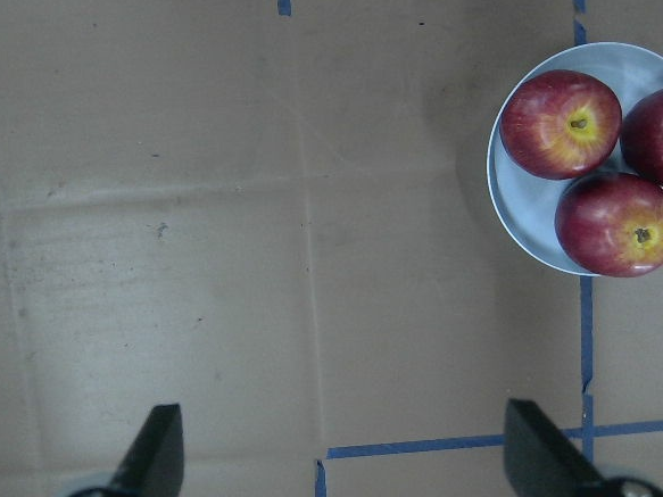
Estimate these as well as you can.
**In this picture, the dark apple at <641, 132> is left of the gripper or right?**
Right.

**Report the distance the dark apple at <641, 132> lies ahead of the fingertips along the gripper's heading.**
23.0 centimetres.

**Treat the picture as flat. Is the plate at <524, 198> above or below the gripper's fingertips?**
Above.

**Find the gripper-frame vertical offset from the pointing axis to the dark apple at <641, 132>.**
10.4 centimetres up.

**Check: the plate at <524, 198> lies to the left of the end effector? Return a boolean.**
False

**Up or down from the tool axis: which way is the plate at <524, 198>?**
Up.

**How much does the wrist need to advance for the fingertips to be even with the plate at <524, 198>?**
26.6 centimetres.

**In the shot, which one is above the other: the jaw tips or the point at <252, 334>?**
The point at <252, 334>.

